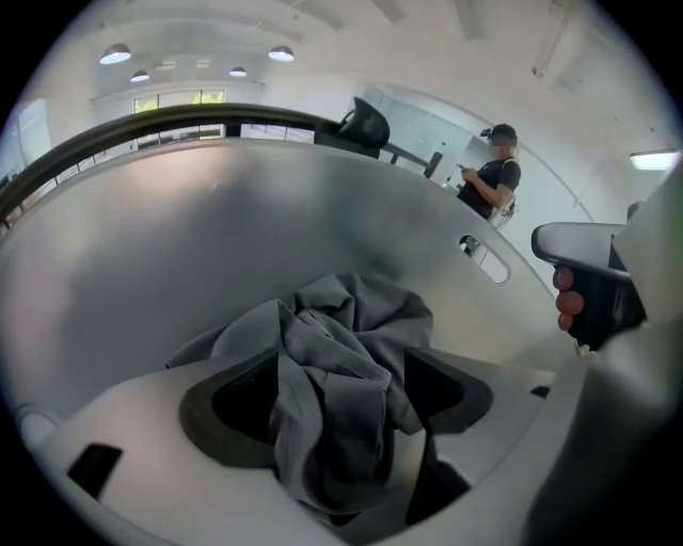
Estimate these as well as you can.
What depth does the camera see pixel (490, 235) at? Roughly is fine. 0.16 m
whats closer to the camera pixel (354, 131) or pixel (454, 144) pixel (354, 131)
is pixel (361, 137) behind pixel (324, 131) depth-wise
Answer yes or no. yes
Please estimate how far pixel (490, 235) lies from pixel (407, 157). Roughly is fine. 1.76 m
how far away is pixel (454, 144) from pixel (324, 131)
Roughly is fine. 4.76 m
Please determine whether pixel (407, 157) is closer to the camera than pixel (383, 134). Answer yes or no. no
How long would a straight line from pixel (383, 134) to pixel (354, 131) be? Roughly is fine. 0.24 m
